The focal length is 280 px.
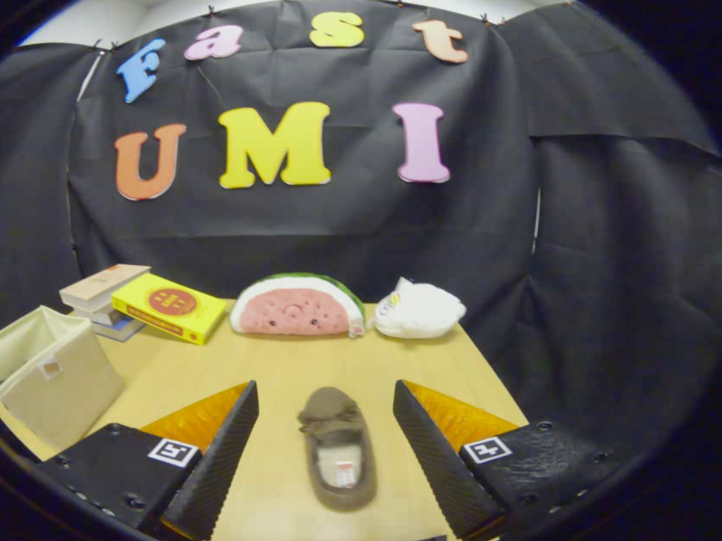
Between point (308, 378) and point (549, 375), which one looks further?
point (549, 375)

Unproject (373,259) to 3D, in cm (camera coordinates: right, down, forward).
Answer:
(3.9, -4.1, 88.7)

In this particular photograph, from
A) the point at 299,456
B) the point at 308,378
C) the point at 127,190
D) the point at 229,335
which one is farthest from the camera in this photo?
the point at 127,190

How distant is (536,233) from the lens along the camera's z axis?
32.80 inches

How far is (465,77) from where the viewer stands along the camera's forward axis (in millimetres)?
677

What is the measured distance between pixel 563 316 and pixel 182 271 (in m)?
1.307

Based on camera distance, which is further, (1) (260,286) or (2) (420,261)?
(2) (420,261)

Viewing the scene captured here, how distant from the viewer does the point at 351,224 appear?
2.777 ft

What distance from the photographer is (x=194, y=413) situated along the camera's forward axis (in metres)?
0.092

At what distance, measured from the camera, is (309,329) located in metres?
0.589

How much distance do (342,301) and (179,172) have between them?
746 millimetres

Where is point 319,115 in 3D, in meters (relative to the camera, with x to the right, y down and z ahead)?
(-0.117, -0.553, 0.730)

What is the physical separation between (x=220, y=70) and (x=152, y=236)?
2.482 ft

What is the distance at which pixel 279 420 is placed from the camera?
348mm

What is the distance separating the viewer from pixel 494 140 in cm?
75.9

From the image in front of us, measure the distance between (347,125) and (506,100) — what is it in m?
0.604

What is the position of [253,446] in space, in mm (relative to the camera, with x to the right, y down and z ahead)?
(-138, 282, 283)

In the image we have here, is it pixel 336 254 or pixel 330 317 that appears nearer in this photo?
pixel 330 317

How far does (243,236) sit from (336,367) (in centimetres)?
57.2

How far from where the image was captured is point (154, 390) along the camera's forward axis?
338mm

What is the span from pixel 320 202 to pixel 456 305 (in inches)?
20.61

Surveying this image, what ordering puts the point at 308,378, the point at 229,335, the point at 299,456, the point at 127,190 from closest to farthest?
the point at 299,456, the point at 308,378, the point at 229,335, the point at 127,190

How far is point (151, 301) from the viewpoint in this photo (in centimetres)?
52.5
